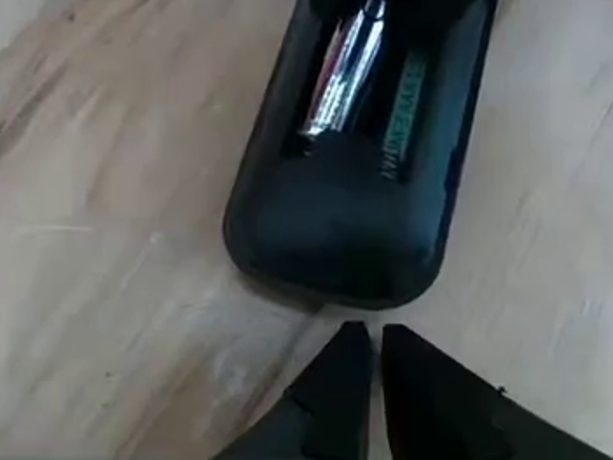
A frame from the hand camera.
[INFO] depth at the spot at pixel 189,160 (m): 0.114
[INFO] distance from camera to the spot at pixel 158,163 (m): 0.113
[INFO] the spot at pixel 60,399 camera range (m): 0.097
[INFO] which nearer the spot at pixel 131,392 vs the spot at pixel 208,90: spot at pixel 131,392
